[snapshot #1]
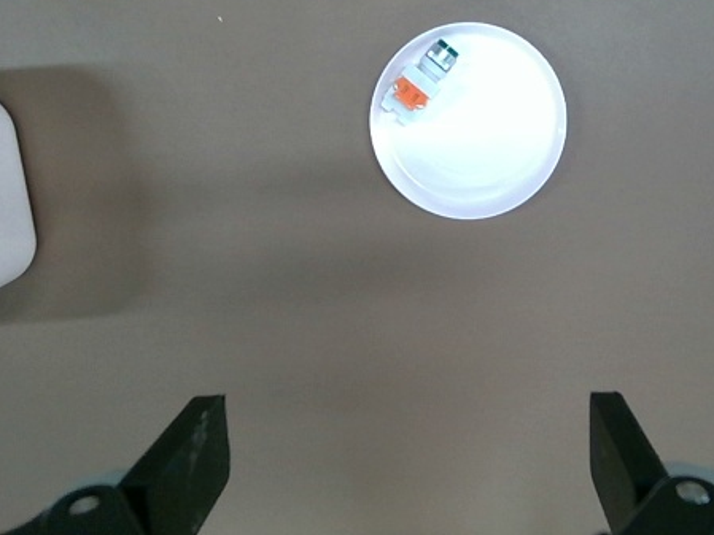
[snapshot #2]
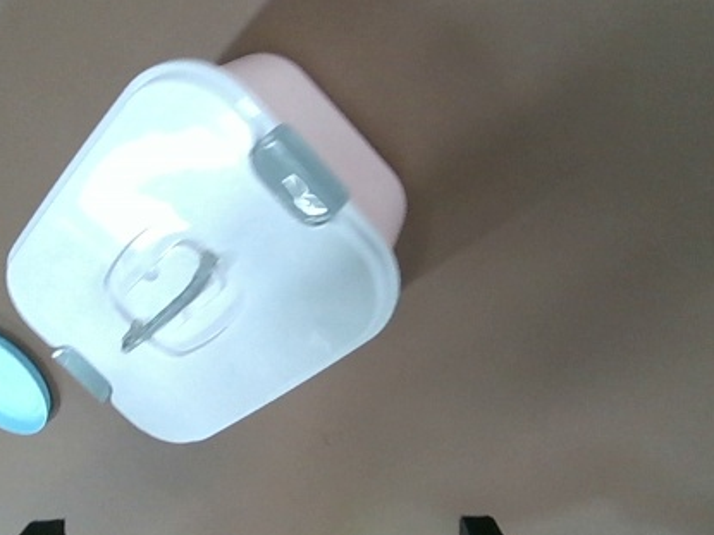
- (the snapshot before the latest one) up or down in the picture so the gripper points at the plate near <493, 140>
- Up.
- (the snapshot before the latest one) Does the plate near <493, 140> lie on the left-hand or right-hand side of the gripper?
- Right.
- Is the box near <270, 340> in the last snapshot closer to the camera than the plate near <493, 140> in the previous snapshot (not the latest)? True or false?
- True.
